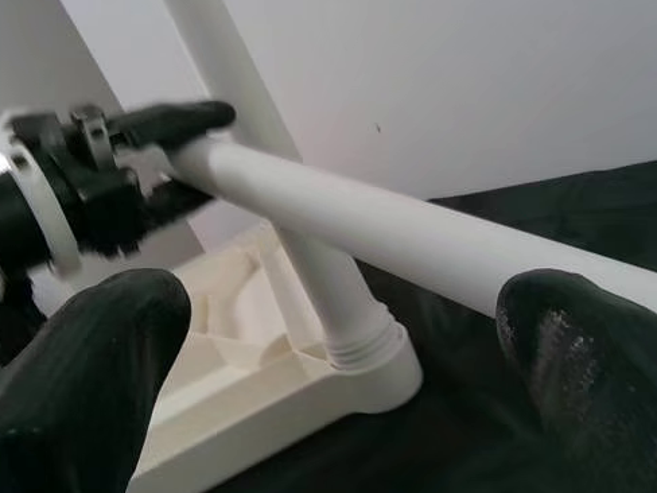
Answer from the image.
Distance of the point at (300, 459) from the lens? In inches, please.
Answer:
It's roughly 12.2 in from the lens.
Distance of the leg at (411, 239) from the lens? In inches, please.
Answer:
It's roughly 7.3 in from the lens.
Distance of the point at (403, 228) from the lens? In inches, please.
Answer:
It's roughly 7.4 in from the lens.
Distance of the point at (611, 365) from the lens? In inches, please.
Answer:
It's roughly 2.8 in from the lens.
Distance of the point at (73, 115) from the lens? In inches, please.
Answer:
It's roughly 10.4 in from the lens.
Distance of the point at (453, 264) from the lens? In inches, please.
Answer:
It's roughly 6.8 in from the lens.
